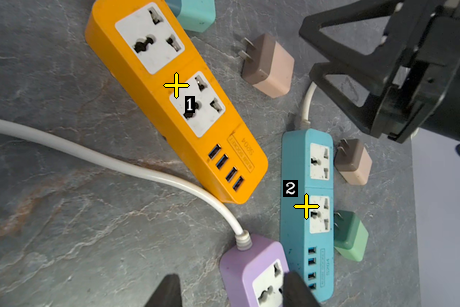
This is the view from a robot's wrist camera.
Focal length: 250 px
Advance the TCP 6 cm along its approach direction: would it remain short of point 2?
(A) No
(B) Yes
(B)
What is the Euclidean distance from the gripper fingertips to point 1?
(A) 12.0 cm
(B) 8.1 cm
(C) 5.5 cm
(A)
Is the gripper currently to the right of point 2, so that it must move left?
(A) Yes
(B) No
(B)
